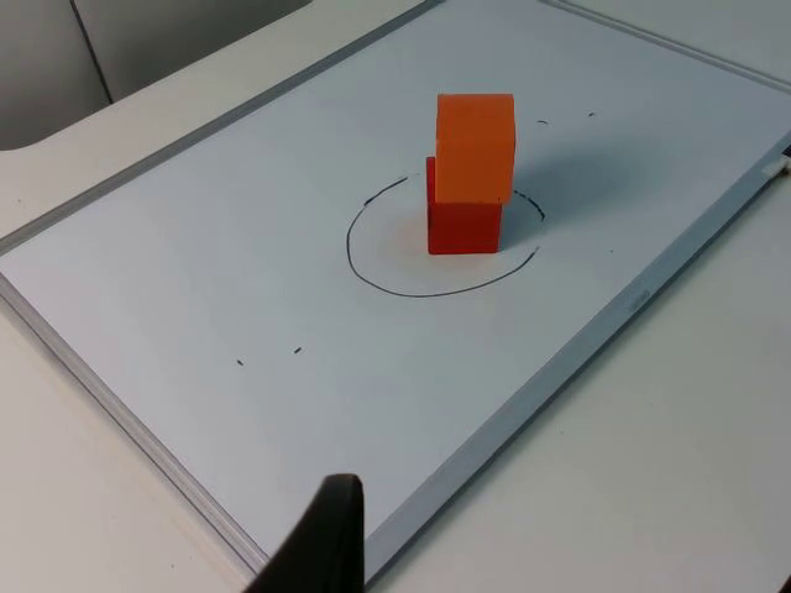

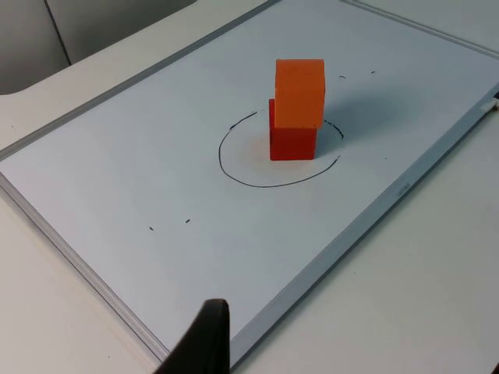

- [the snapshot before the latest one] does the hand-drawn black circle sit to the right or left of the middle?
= right
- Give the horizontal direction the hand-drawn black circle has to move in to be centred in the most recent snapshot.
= left
